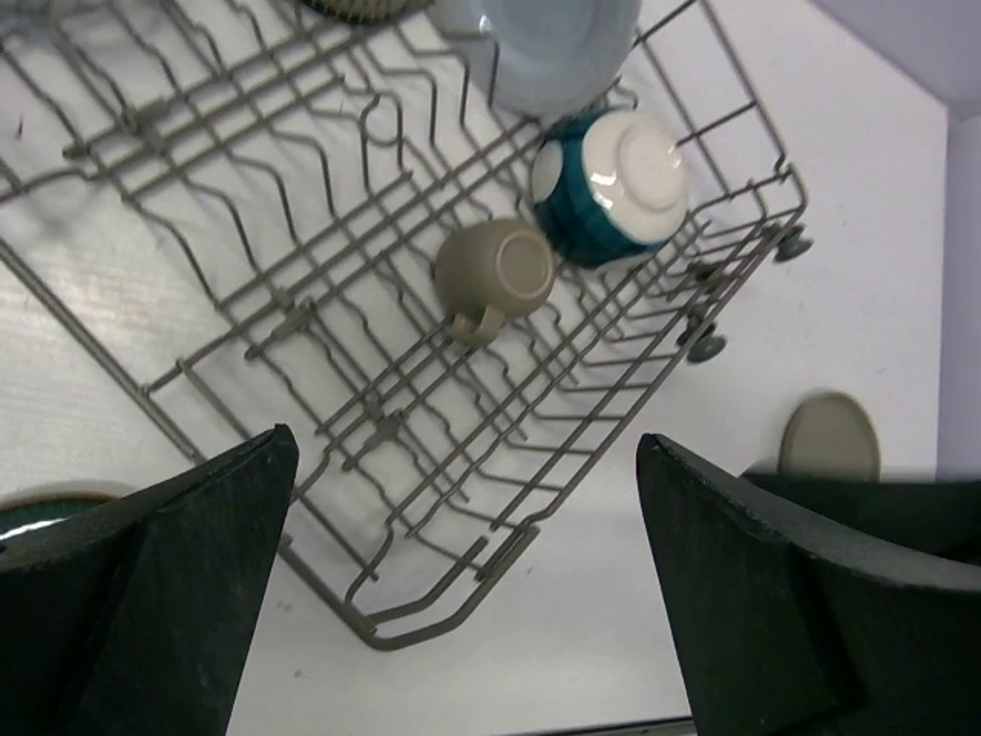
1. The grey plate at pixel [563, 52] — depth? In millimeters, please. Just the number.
371
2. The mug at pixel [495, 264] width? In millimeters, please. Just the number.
74
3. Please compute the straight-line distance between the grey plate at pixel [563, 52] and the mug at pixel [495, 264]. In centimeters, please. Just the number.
14.6
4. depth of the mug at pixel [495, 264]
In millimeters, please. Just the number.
344
